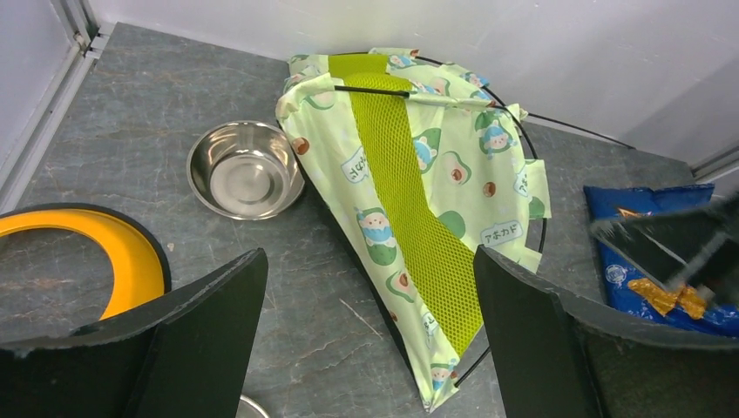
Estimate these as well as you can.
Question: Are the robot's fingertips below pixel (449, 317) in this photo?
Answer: No.

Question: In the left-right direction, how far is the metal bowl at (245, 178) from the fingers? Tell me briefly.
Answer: 16.3 cm to the left or so.

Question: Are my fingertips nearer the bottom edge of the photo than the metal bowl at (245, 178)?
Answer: Yes.

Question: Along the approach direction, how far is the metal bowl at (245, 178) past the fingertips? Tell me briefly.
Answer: Roughly 25.6 cm ahead of the tips.

